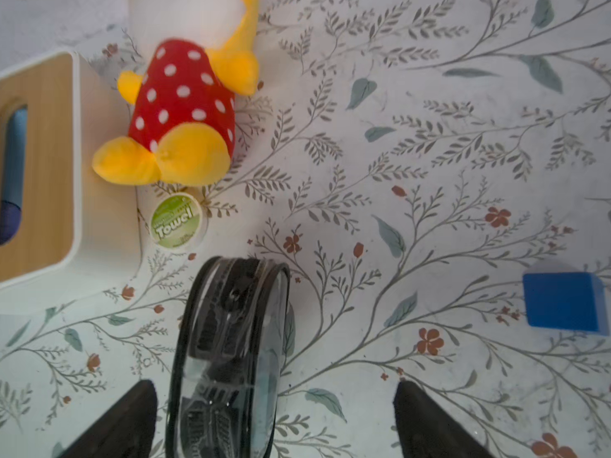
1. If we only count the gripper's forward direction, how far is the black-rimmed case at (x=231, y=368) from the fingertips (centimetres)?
Roughly 1.8 cm ahead of the tips.
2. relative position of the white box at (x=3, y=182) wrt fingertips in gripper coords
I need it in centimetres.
Go 20.8 cm left, 3.2 cm up and 14.1 cm forward.
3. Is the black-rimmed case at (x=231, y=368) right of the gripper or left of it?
The answer is left.
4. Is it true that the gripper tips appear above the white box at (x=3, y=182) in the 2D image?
No.
